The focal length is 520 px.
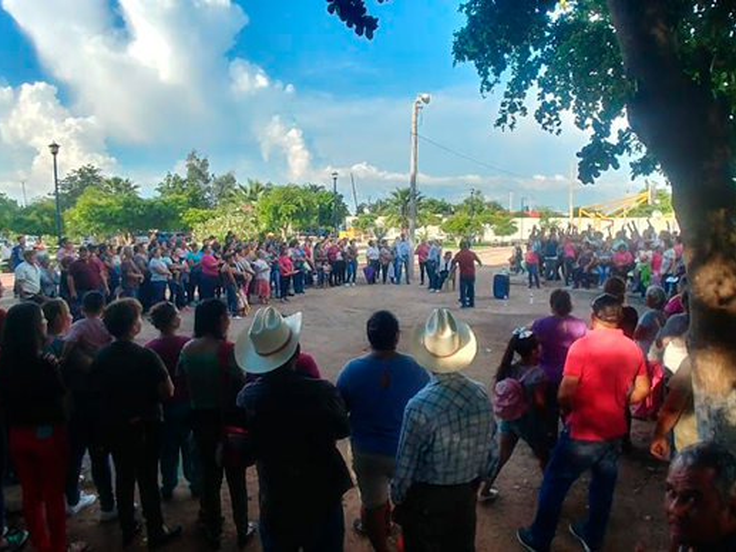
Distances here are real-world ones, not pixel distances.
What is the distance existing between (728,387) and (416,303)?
39.9 feet

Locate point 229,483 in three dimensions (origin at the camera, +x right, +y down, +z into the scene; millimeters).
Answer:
(-962, 1440, 3585)

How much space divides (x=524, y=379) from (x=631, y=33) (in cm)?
241

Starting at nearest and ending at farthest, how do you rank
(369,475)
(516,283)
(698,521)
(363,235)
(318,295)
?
(698,521)
(369,475)
(318,295)
(516,283)
(363,235)

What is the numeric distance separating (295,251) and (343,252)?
8.58ft

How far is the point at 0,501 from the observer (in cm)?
352

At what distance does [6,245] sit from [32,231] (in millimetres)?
34667

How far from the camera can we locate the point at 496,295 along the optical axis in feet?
52.0

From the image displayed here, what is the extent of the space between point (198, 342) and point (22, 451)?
4.15 ft

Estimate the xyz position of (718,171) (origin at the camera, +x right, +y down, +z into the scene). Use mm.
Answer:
(1651, -494, 2541)

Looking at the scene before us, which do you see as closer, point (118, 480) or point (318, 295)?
point (118, 480)

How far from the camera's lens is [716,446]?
1.57 metres

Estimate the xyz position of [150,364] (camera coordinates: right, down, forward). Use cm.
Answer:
(-141, 57, 330)

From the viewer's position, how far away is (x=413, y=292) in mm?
17336

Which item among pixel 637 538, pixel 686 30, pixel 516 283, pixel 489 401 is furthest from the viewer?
pixel 516 283

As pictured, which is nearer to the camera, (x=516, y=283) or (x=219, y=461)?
(x=219, y=461)

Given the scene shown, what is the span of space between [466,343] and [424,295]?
46.0 feet

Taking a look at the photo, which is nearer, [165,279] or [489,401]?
[489,401]

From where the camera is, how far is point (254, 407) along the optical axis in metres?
2.53

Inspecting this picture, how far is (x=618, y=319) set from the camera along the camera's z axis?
11.4ft

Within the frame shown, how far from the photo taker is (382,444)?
310 centimetres

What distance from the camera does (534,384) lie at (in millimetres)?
3975

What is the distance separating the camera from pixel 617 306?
3430mm
